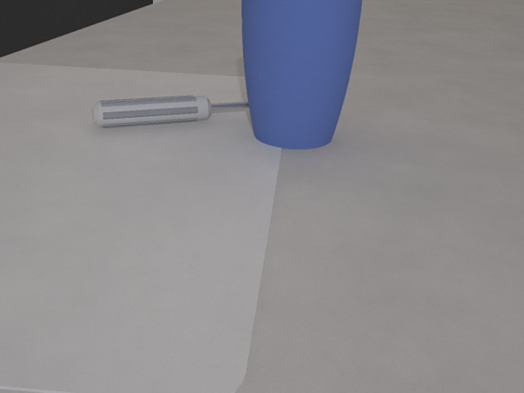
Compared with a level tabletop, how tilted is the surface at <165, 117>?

68°

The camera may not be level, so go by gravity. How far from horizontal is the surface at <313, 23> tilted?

88°

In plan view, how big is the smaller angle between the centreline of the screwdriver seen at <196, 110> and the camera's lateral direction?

21°

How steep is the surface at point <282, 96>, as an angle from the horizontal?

82°

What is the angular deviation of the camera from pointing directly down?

66°

